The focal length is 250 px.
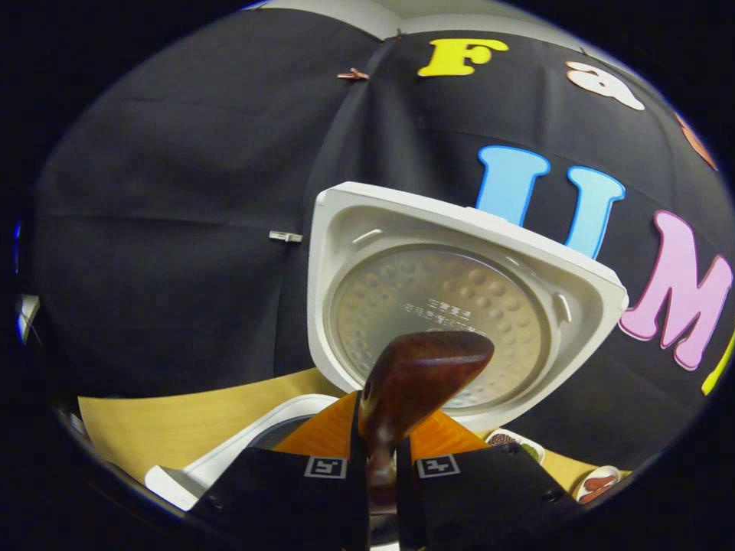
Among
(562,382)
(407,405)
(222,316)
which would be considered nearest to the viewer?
(407,405)

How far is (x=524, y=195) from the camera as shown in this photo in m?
0.391

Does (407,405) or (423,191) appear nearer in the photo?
(407,405)

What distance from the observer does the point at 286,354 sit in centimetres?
80.4

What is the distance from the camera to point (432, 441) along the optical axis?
78mm

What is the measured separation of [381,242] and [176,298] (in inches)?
33.67

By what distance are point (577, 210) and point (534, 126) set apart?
8.54 inches

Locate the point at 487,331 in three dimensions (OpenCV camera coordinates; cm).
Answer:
(8.6, 4.6, 15.8)

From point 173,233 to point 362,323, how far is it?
82.6 centimetres

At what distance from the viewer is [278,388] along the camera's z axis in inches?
16.53

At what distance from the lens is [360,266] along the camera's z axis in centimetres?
18.7

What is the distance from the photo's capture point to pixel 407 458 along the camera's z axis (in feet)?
0.221

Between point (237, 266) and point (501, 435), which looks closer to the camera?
point (501, 435)

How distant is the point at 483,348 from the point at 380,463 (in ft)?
0.230

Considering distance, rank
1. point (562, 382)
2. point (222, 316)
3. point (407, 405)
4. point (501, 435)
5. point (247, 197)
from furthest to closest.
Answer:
1. point (222, 316)
2. point (247, 197)
3. point (501, 435)
4. point (562, 382)
5. point (407, 405)

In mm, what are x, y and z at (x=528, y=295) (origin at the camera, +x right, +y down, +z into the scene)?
(104, 14, 134)

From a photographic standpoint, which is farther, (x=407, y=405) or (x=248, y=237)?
(x=248, y=237)

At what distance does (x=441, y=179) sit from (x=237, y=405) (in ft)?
2.179

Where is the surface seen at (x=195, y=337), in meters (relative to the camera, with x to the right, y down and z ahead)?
(-0.628, 0.247, 0.705)

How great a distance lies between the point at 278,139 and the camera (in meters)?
0.581

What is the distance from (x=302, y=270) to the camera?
2.174 feet

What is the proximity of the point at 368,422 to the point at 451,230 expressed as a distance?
126 mm

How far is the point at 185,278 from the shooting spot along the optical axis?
0.687 metres
